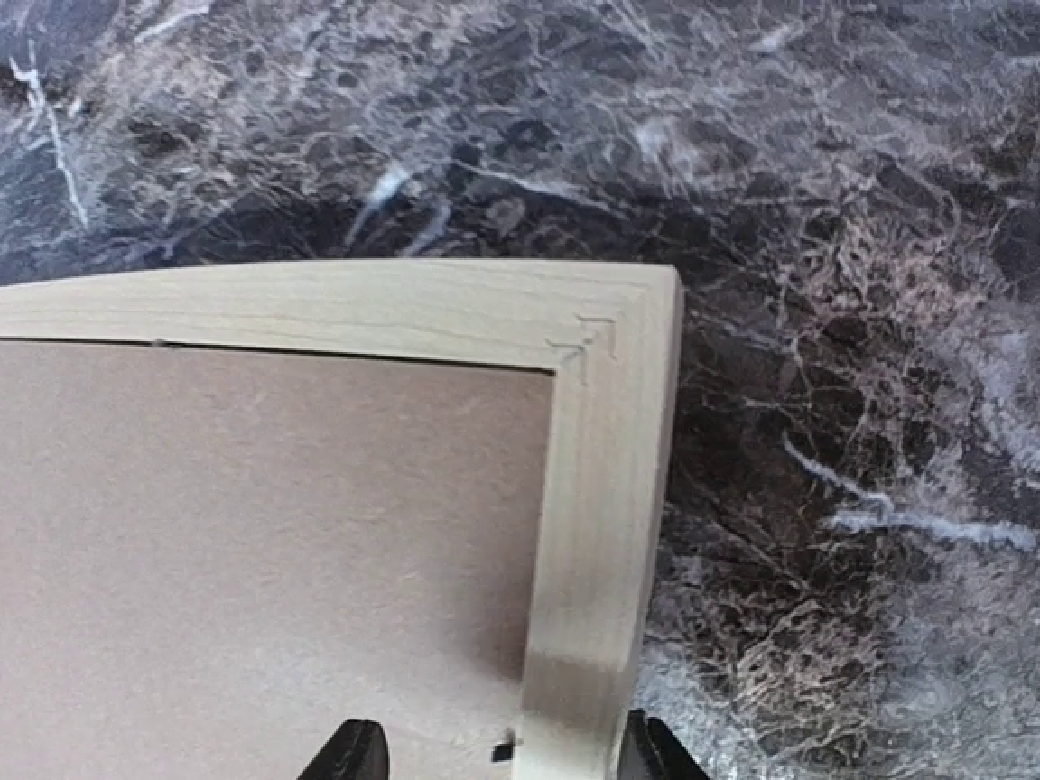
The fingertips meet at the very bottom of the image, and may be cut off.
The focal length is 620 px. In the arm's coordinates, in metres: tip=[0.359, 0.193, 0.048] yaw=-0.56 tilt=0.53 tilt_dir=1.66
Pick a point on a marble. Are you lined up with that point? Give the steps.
Marble: at (860, 176)
Going straight down, the gripper lands at: (518, 724)
Gap right in the picture ≈ 0.064 m
Gap up in the picture ≈ 0.101 m
Picture right, in the arm's axes = (cos(yaw), sin(yaw)) = (cos(-0.56), sin(-0.56)) = (0.847, -0.531)
Picture up, in the arm's axes = (-sin(yaw), cos(yaw)) = (0.531, 0.847)
Move = gap right * picture right + gap up * picture up = 0.064 * (0.847, -0.531) + 0.101 * (0.531, 0.847) = (0.108, 0.052) m
New position = tip + move = (0.359, 0.193) + (0.108, 0.052) = (0.467, 0.245) m
Distance to move = sqrt(0.108^2 + 0.052^2) = 0.120 m
Lined up (within 0.02 m)? 0.120 >= 0.02, so no
